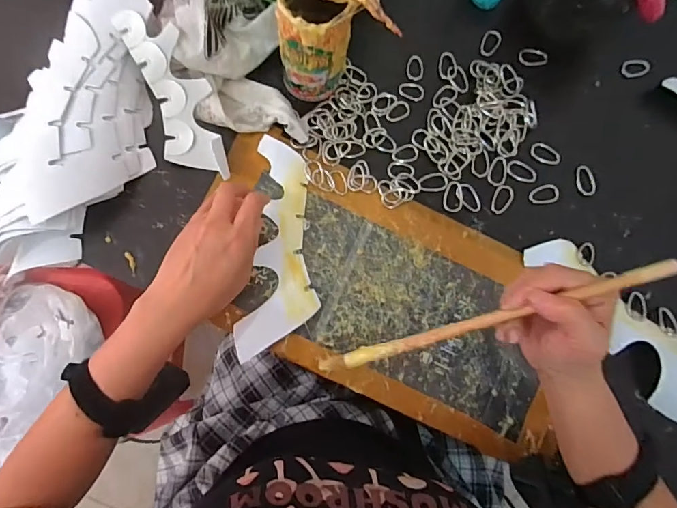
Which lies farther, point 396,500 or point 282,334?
point 282,334

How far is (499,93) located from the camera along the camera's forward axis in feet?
1.695

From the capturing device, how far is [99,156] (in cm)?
40.7

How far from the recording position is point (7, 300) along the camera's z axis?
62.4cm

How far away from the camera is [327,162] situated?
1.557 ft

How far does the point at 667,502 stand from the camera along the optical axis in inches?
14.67

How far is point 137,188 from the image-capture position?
17.40 inches

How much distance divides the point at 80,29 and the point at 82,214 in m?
0.187

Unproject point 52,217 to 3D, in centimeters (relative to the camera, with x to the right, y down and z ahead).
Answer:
(-26.9, -3.4, 38.6)

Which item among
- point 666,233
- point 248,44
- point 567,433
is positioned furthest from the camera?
point 666,233

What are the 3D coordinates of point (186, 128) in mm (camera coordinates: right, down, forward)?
(-161, -133, 447)

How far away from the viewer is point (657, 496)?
37.2cm

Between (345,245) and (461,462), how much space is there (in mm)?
341

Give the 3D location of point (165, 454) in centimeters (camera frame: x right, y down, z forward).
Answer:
(-23.1, 26.6, 55.9)

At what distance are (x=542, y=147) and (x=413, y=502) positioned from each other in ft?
1.319

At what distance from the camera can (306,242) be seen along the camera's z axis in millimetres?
456

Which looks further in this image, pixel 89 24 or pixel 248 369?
pixel 248 369

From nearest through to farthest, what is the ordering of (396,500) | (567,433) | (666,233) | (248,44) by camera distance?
(396,500)
(567,433)
(248,44)
(666,233)

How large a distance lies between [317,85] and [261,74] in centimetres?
7.1

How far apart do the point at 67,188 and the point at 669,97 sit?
0.684 meters

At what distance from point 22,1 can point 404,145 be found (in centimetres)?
48.0

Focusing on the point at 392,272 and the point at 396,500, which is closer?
the point at 396,500

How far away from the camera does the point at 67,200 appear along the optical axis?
39.3 centimetres
